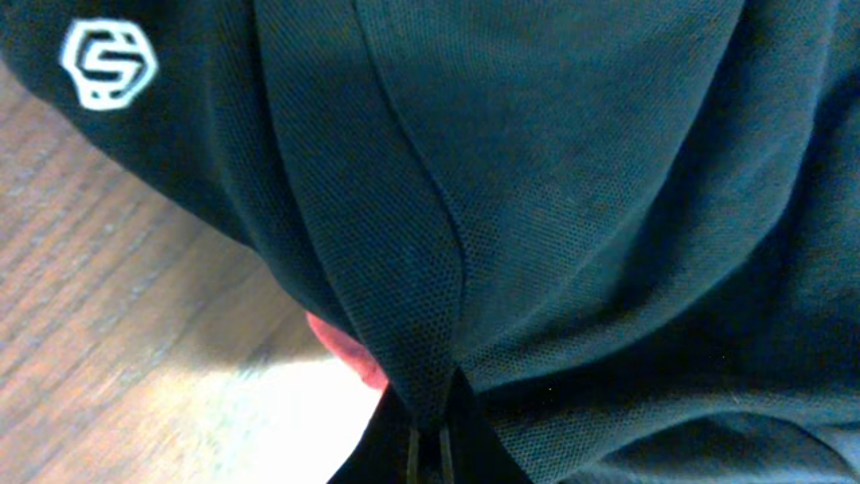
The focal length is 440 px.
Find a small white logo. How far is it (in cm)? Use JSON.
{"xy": [109, 61], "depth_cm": 9.1}
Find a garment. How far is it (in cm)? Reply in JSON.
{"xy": [535, 183], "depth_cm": 9.1}
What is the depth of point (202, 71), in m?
0.09
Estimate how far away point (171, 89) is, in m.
0.09
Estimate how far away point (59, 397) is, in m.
0.11
